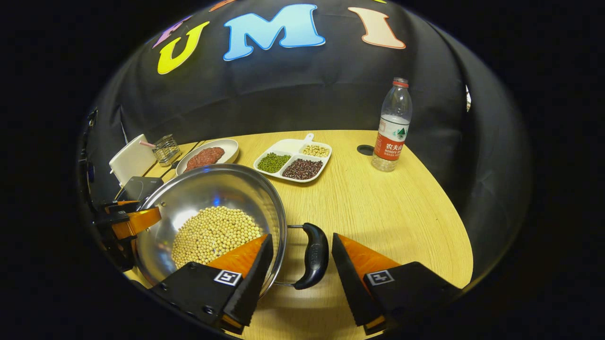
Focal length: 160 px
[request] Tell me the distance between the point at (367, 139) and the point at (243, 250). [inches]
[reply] 18 inches
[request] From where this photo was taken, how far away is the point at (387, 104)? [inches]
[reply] 9 inches
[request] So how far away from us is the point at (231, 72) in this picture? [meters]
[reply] 0.38 meters
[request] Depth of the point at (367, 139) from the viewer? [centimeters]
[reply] 44 centimeters
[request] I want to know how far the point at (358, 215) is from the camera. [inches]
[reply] 9 inches
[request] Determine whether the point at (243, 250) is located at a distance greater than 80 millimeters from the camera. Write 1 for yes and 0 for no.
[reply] 1
